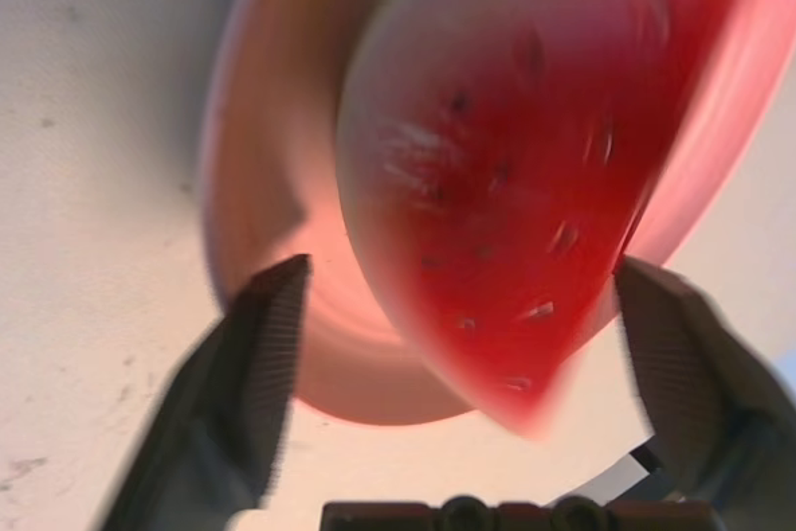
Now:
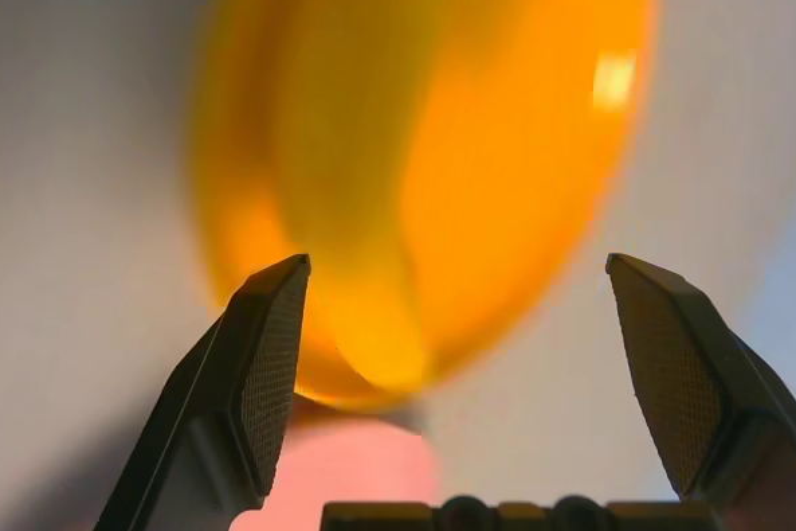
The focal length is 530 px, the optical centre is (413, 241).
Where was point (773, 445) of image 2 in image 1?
on the gripper
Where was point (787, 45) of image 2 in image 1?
out of view
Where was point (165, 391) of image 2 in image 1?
on the gripper
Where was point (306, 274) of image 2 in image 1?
on the gripper
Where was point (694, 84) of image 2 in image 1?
out of view
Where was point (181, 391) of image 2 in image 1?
on the gripper
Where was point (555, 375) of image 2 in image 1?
out of view
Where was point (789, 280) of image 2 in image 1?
out of view
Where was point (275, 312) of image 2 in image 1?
on the gripper
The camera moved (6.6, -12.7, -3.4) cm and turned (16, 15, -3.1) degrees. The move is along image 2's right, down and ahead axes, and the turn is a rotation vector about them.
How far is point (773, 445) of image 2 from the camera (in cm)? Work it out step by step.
In image 1: it moves with the camera, so can't triangulate
Estimated depth ≈ 7.5 cm
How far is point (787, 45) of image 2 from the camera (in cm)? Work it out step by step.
In image 1: out of view, so can't triangulate
Estimated depth ≈ 33.1 cm
